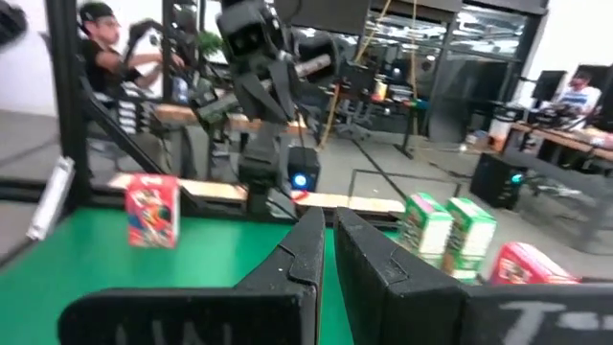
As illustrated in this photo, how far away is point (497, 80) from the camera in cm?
457.2

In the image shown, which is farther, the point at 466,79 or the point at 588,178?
the point at 466,79

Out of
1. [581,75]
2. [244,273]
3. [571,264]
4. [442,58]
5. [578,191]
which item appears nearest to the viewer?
[244,273]

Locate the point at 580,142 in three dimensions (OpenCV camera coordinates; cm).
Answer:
(232.9, -24.0, 261.4)

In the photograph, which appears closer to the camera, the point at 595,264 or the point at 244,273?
the point at 244,273

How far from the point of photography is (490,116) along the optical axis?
469.1cm

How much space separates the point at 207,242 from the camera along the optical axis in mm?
586

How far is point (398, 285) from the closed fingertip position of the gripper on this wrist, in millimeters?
51

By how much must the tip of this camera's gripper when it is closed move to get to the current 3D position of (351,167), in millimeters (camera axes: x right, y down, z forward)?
(535, -61, 3543)

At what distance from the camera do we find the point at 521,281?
0.365m

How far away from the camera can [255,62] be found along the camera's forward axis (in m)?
0.365

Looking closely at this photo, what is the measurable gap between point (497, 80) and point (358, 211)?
4896 mm

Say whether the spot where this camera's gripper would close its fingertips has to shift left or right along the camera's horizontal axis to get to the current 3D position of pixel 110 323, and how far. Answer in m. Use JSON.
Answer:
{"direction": "left", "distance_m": 0.033}

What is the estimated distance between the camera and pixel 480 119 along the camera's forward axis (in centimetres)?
474.7

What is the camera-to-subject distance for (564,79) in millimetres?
3237

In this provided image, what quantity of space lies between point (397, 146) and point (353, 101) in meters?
1.178

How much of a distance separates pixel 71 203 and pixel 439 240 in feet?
2.243

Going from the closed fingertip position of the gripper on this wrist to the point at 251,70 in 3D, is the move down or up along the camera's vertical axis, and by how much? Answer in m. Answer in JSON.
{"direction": "up", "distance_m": 0.134}

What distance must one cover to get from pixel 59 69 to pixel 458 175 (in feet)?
13.160

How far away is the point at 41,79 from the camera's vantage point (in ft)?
11.578

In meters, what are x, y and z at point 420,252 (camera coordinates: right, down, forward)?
(0.172, 0.121, 0.462)

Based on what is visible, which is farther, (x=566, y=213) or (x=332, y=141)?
(x=332, y=141)

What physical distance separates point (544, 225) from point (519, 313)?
11.861 ft

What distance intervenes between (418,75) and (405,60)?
283 mm

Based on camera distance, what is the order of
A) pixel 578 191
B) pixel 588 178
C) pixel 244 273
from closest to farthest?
pixel 244 273 → pixel 588 178 → pixel 578 191

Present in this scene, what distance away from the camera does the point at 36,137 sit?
3117 mm

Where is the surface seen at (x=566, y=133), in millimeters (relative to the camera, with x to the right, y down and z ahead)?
(2426, -344, 2873)
